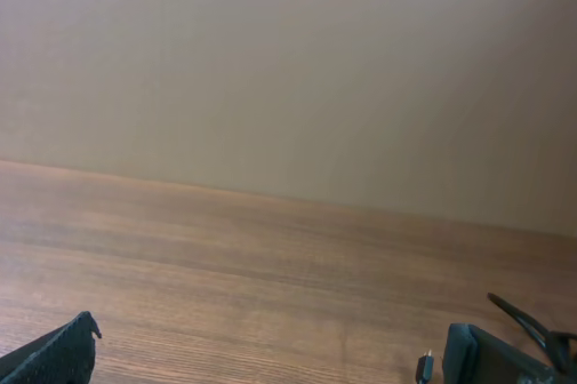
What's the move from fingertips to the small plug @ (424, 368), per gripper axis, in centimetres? Right 12.5 cm; down 18.4 cm; forward 15.5 cm.
